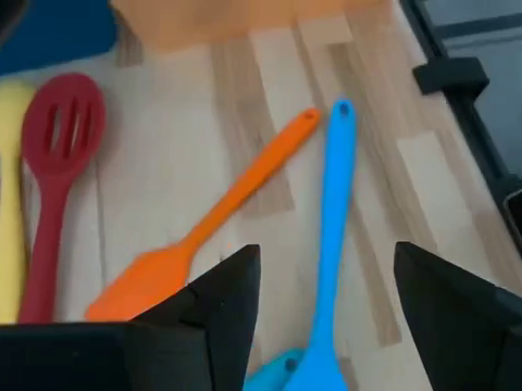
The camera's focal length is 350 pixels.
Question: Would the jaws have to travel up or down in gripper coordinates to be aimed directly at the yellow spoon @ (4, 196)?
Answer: down

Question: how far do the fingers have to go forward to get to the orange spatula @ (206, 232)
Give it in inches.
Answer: approximately 4.5 in

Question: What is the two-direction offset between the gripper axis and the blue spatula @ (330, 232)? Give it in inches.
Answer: 0.3 in to the right; 1.7 in down

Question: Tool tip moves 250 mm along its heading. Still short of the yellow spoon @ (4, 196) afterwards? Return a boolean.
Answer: false

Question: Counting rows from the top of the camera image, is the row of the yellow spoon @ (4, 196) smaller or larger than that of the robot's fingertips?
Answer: smaller

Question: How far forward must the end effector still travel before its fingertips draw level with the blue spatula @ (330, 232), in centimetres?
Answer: approximately 10.8 cm

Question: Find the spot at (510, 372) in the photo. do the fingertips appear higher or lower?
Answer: higher

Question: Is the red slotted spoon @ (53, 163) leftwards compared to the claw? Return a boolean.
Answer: true

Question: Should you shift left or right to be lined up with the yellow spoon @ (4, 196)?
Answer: left

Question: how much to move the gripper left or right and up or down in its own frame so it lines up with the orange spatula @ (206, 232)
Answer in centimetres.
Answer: 7.3 cm to the left; 4.5 cm down

